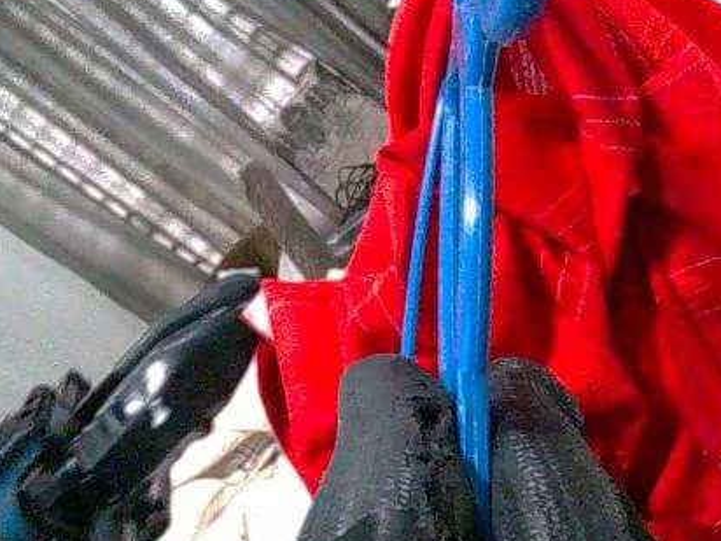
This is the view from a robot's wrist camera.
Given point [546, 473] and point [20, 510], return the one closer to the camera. point [546, 473]
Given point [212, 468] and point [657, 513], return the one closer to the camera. point [657, 513]
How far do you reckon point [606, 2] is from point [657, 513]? roughly 6.3 inches
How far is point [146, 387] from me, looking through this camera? roughly 9.2 inches
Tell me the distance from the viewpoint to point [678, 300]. roughly 8.1 inches
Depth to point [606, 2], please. roughly 8.7 inches
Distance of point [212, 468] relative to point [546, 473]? roughly 20.3 inches
